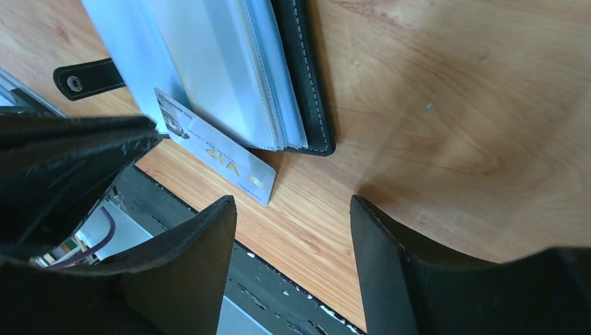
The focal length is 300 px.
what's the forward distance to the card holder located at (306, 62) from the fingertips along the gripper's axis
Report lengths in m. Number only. 0.023
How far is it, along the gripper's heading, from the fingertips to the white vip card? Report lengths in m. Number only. 0.042
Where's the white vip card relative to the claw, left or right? left
